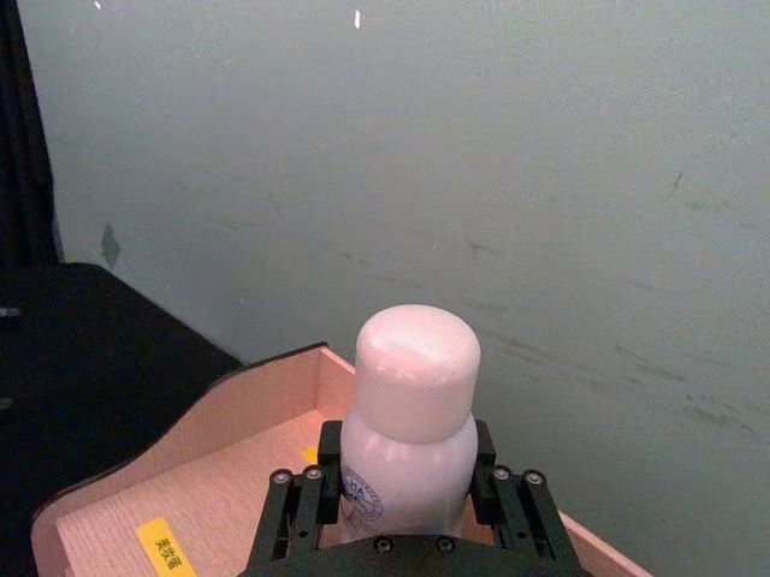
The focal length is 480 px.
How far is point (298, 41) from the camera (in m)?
0.391
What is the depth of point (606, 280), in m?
0.282
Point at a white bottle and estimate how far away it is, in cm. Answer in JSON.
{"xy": [410, 441], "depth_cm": 12.6}
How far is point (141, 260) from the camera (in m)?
0.683
